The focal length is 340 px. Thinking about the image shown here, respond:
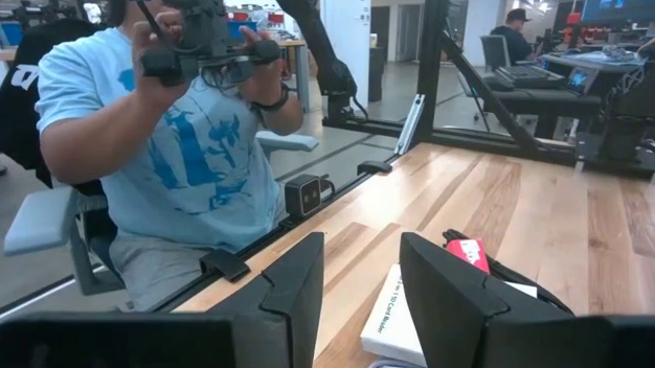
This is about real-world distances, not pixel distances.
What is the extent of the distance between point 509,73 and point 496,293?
1323mm

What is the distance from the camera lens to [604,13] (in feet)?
3.704

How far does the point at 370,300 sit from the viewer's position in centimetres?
32.8

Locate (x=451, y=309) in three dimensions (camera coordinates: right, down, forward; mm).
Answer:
(26, 26, 70)

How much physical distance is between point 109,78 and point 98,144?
0.131 metres

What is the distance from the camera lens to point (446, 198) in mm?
527

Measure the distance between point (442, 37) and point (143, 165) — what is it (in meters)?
0.610

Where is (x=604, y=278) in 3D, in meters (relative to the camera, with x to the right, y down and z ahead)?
(0.290, 0.099, 0.349)

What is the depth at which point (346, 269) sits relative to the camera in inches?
14.63

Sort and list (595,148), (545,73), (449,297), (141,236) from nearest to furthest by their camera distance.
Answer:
(449,297) → (141,236) → (595,148) → (545,73)

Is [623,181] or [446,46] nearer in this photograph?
[623,181]

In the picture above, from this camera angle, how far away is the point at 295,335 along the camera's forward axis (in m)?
0.063

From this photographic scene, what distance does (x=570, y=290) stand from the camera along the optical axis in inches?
13.22

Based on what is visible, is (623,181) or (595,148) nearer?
(623,181)

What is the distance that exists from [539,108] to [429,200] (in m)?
0.720

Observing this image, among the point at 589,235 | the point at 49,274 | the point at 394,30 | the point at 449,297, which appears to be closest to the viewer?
the point at 449,297

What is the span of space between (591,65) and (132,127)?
1192 millimetres

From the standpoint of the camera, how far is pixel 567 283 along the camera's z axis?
1.128ft

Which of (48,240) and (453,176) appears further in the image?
(453,176)

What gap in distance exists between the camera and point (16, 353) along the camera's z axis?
37 mm

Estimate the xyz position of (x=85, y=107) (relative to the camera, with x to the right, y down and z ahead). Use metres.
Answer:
(-0.336, -0.107, 0.471)

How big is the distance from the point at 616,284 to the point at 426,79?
0.524 m

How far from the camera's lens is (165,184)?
21.04 inches
